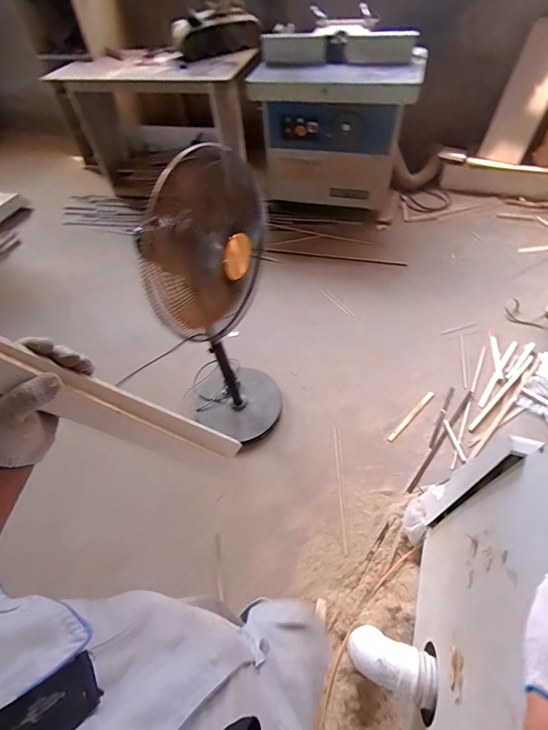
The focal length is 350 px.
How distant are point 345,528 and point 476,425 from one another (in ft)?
2.61

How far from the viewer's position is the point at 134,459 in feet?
4.97

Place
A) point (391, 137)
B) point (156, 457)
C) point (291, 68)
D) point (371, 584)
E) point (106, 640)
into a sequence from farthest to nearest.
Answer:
point (391, 137), point (291, 68), point (156, 457), point (371, 584), point (106, 640)

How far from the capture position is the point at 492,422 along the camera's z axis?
5.535 feet

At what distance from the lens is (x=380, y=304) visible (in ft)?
7.75

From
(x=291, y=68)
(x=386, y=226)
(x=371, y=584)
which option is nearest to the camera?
(x=371, y=584)

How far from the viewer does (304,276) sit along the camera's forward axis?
8.342 feet

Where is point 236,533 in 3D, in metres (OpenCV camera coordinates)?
(-0.160, 0.723, 1.521)

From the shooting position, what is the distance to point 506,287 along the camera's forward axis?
86.90 inches

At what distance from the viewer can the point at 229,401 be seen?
186.2 centimetres

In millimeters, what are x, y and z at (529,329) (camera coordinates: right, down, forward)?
(1433, -202, 1990)

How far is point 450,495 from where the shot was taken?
106.3cm

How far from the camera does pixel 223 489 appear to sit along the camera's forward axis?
1.64 m

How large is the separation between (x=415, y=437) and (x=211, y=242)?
129.4 centimetres

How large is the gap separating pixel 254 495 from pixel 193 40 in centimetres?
217.2

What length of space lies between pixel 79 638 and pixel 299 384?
1703 mm

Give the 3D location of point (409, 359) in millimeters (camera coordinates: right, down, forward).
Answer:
(763, -30, 2000)

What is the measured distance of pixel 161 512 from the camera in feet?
5.07

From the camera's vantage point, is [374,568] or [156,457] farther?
[156,457]

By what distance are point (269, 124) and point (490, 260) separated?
1707mm

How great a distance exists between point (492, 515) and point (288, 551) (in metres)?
0.90

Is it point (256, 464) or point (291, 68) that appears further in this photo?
point (291, 68)

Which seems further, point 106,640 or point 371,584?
point 371,584
